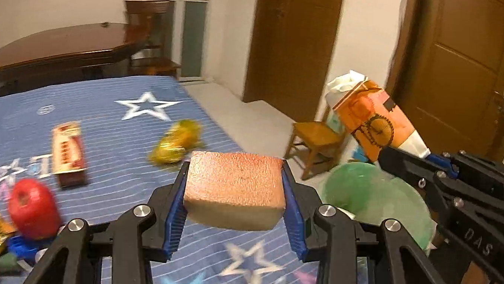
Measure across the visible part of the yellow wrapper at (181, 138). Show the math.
Physical size ≈ 10.9 cm
Opposite edges: (149, 161), (201, 126)
Apparent size = sqrt((201 - 149)^2 + (161 - 126)^2) = 63 px
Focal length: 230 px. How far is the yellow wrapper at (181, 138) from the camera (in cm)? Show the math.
Distance = focal length * physical size / apparent size = 230 * 10.9 / 63 = 39.8 cm
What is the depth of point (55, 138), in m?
0.321
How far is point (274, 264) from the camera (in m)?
0.229
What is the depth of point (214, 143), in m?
0.439
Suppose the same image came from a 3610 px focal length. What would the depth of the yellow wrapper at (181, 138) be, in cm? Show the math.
Distance = focal length * physical size / apparent size = 3610 * 10.9 / 63 = 624.6 cm
